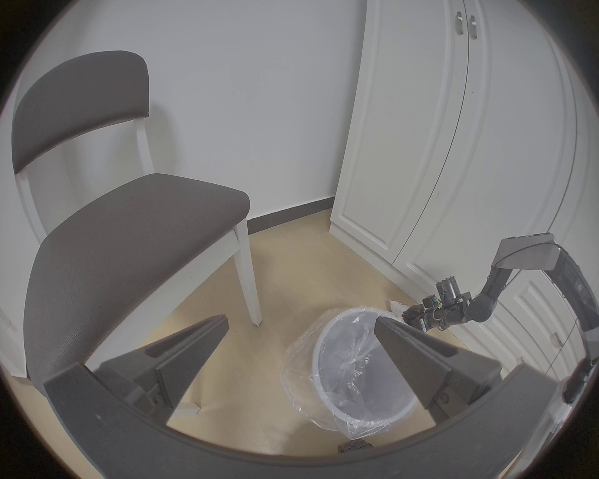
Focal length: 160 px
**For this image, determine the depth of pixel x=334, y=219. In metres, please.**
0.846 metres

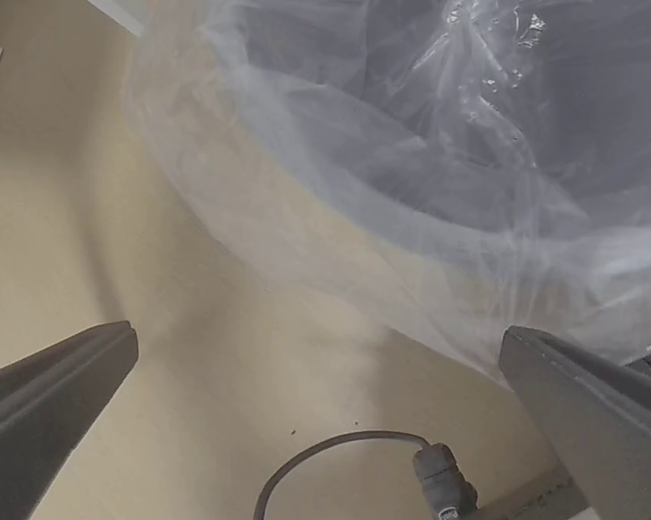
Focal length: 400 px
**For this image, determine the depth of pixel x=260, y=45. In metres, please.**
0.122 metres

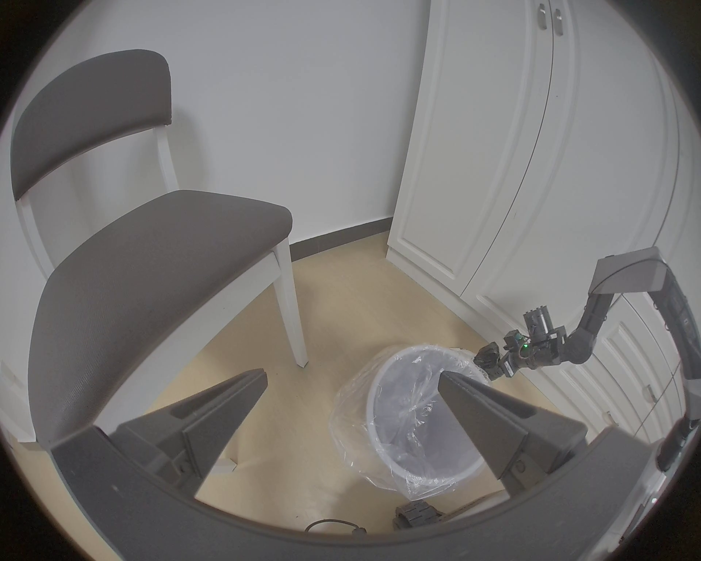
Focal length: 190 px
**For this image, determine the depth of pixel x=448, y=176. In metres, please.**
0.514 metres

